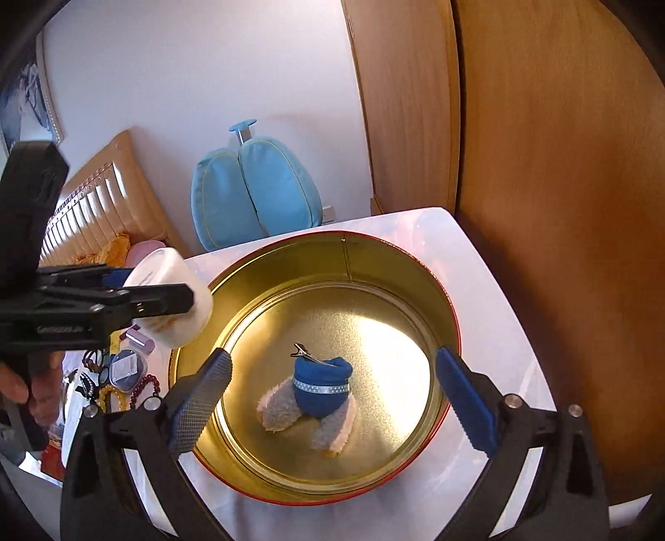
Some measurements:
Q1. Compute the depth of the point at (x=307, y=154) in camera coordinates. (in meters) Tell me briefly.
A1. The range from the camera to the point at (x=307, y=154) is 1.029 meters.

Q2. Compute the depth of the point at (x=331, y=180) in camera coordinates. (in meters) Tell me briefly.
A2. The range from the camera to the point at (x=331, y=180) is 1.138 meters.

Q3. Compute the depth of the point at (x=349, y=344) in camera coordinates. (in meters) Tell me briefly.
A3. The range from the camera to the point at (x=349, y=344) is 0.277 meters.

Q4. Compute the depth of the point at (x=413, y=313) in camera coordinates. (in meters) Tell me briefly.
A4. The range from the camera to the point at (x=413, y=313) is 0.281 meters.

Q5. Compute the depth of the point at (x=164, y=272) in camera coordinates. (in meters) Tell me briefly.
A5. The range from the camera to the point at (x=164, y=272) is 0.133 meters.

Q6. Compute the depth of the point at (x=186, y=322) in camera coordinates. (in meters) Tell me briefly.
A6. The range from the camera to the point at (x=186, y=322) is 0.145 meters.

